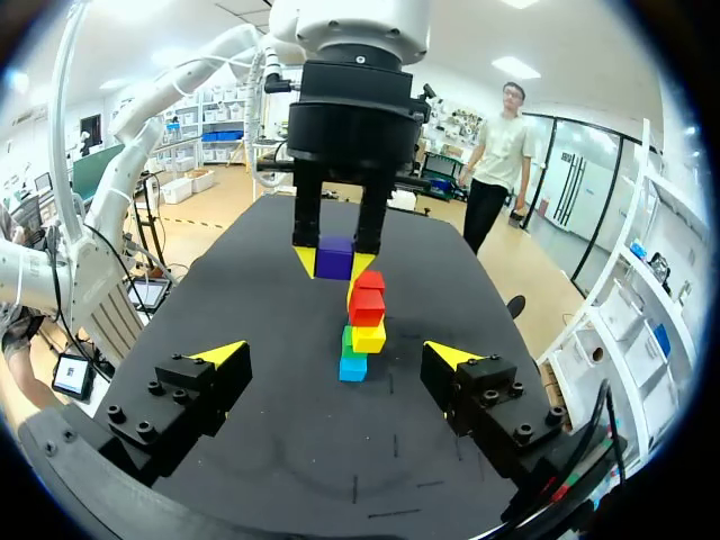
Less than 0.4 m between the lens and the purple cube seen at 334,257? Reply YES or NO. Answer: YES
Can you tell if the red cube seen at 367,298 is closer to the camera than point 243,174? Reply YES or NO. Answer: YES
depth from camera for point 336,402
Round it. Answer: Relative to the camera, point 336,402 sits at a depth of 0.25 m.
